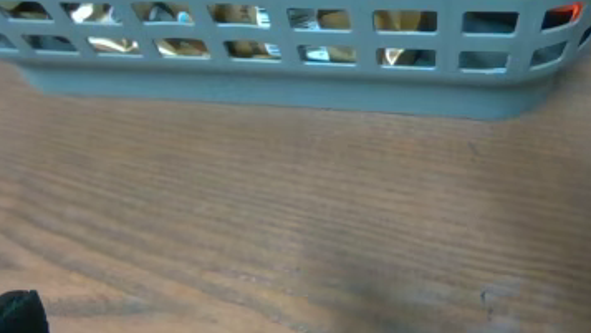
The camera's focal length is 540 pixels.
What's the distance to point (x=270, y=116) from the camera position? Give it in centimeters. 30.1 centimeters
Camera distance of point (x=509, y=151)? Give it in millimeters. 258 millimeters
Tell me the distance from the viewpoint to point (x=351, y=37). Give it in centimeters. 23.7 centimeters
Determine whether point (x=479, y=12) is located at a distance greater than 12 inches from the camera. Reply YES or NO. NO
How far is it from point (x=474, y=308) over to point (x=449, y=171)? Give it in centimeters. 7.0 centimeters
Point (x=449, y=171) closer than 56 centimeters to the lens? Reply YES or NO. YES
